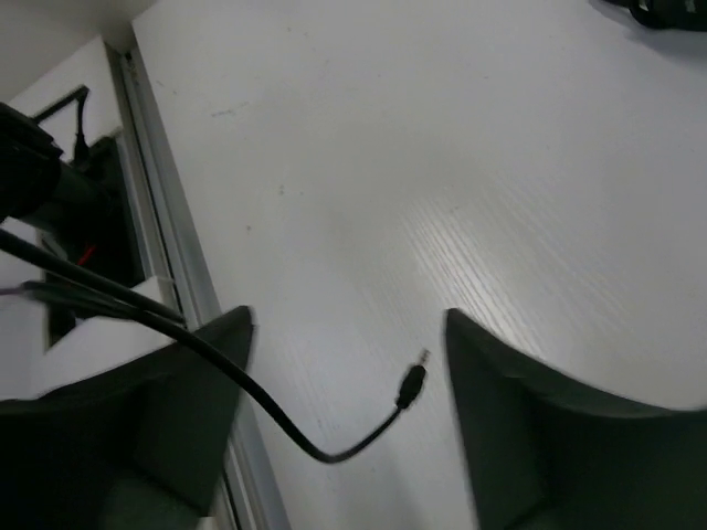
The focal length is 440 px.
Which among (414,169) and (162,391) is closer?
(162,391)

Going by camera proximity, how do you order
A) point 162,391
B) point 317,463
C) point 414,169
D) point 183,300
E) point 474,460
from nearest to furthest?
point 162,391, point 474,460, point 317,463, point 414,169, point 183,300

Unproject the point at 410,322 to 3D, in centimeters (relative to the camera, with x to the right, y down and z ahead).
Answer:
(2.9, 3.8, 27.1)

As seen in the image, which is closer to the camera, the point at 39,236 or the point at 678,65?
the point at 678,65

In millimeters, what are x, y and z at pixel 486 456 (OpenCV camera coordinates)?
(27, 43, 94)

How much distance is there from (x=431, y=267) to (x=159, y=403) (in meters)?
0.217

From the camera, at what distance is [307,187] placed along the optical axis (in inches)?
13.47

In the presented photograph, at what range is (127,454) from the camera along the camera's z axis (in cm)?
7.0

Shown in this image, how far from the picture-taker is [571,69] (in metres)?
0.299

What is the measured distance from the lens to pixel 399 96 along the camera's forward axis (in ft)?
1.129

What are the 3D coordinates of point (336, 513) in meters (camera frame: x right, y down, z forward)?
(-0.015, 0.143, 0.245)

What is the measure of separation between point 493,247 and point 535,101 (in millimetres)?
114

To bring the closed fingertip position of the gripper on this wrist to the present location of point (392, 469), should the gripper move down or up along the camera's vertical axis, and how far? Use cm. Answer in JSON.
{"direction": "down", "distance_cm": 9.8}

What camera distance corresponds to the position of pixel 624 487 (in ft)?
0.165

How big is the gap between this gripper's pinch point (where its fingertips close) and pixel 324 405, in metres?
0.142

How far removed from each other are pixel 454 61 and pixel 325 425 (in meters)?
0.284

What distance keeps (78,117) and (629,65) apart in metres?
0.506

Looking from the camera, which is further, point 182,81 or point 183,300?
point 182,81

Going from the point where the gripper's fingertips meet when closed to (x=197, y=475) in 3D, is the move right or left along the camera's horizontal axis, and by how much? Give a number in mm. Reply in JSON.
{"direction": "left", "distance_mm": 33}

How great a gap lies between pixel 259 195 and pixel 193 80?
191 millimetres

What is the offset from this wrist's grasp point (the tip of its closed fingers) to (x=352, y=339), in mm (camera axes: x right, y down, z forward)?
(-1, 31, 131)

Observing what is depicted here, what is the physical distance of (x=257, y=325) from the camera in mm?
311

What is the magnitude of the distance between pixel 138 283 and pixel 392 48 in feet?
0.960

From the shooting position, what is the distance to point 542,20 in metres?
0.324

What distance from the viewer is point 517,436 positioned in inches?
2.96

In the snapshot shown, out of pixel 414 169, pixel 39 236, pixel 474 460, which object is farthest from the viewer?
pixel 39 236

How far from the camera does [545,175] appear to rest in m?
0.277
